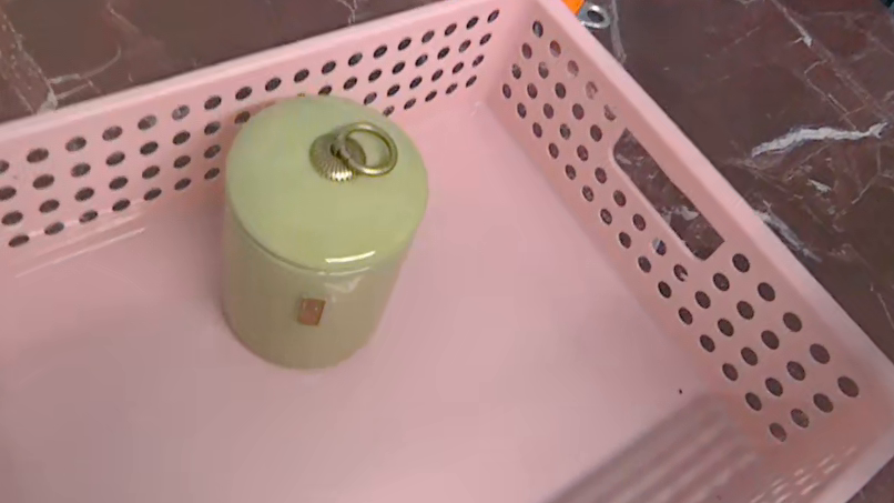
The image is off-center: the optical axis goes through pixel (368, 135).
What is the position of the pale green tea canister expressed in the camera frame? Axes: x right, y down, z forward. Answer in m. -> [-0.017, 0.010, 0.282]
